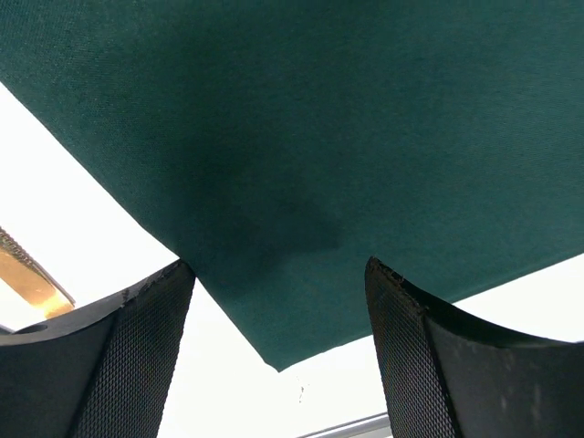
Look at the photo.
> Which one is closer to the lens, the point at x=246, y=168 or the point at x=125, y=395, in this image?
point at x=125, y=395
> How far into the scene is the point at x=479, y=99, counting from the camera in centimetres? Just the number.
12.9
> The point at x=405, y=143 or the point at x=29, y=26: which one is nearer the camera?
point at x=29, y=26
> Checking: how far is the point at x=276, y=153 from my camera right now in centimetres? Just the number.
13.1
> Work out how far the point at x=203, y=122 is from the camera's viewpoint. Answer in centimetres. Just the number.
12.1
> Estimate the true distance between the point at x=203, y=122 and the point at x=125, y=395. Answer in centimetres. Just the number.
8.5
